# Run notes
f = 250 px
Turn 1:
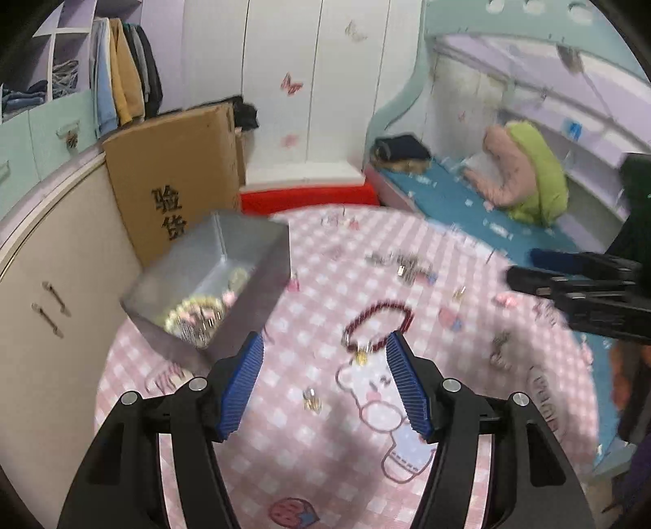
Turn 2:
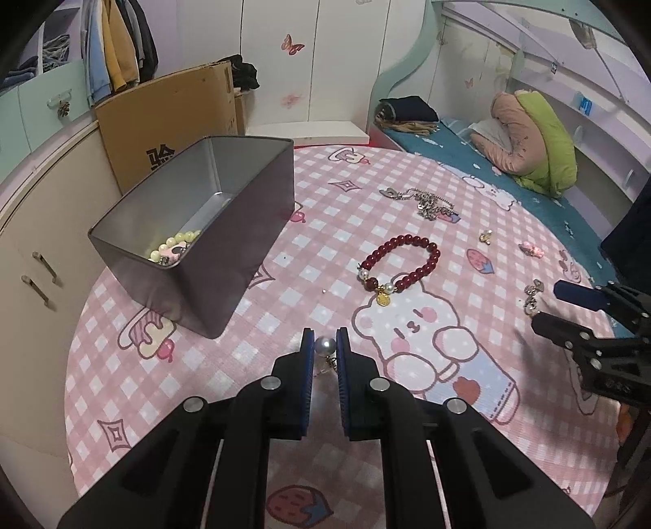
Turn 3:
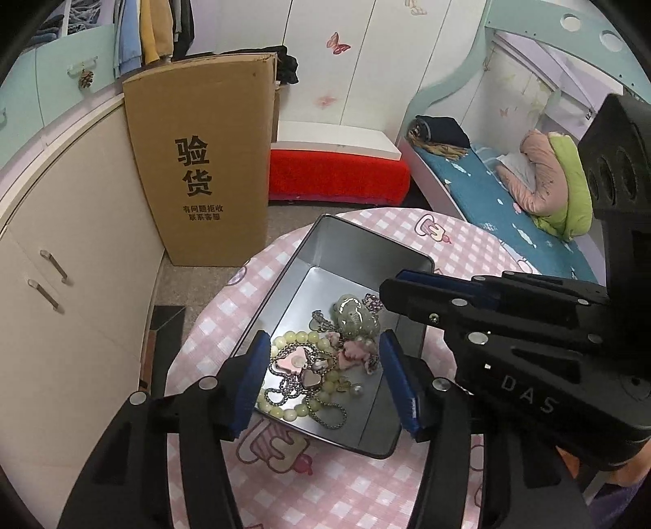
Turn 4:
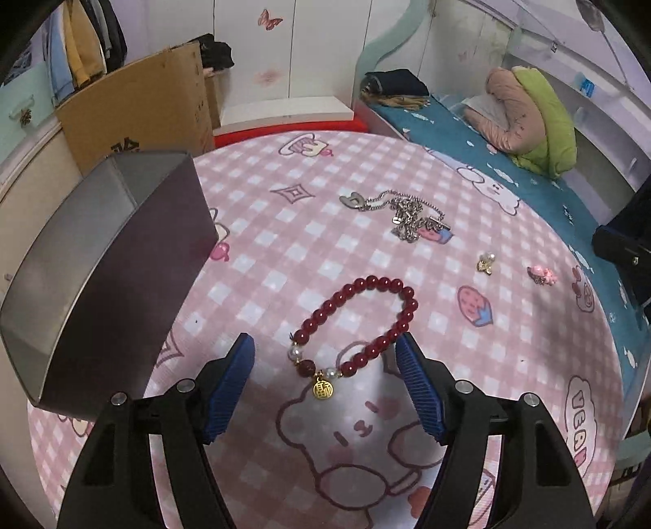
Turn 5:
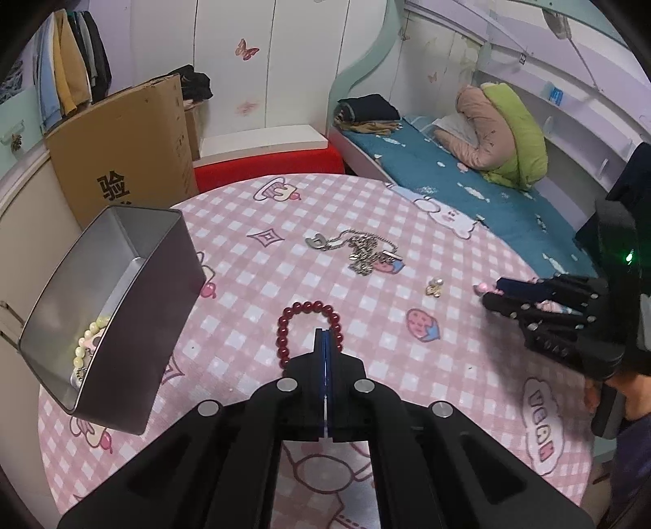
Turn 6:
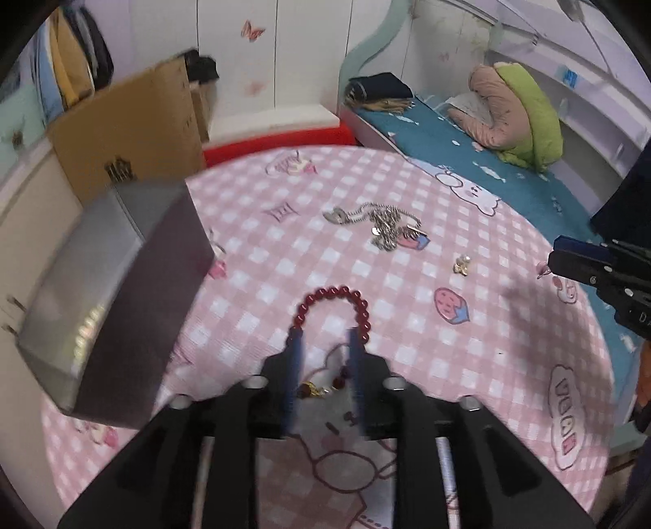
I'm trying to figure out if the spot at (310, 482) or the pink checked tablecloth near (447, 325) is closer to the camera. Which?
The spot at (310, 482).
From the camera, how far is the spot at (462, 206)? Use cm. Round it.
About 23 centimetres.
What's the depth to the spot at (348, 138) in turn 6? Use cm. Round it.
About 113 centimetres.
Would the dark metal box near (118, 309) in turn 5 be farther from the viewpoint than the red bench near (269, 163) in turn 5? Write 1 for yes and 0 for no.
0
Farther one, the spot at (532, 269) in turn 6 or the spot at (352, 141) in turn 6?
The spot at (352, 141) in turn 6.
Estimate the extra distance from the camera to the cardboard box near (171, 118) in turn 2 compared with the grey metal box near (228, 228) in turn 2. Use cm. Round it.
About 41 centimetres.
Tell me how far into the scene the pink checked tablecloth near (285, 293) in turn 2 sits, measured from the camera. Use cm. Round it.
About 17 centimetres.
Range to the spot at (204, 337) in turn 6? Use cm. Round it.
About 14 centimetres.
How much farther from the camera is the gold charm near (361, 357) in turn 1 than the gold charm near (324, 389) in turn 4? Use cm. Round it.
9 centimetres.
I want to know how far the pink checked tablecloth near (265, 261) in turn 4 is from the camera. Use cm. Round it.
About 15 centimetres.
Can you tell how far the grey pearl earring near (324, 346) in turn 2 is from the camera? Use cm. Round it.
About 13 centimetres.
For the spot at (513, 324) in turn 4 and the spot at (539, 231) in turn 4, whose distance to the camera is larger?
The spot at (539, 231) in turn 4.
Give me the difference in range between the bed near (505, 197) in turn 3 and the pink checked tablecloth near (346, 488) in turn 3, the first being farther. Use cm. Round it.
About 98 centimetres.
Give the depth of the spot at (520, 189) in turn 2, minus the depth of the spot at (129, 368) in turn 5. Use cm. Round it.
87 centimetres.
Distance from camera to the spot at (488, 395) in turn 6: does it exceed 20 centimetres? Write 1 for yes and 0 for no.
0
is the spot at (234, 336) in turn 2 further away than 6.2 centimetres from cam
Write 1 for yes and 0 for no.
1
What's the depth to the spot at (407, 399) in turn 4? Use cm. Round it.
About 11 centimetres.
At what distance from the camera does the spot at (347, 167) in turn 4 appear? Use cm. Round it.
About 21 centimetres.
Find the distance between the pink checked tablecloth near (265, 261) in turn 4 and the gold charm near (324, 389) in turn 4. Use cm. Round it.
About 8 centimetres.
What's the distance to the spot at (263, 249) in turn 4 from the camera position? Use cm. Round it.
About 16 centimetres.
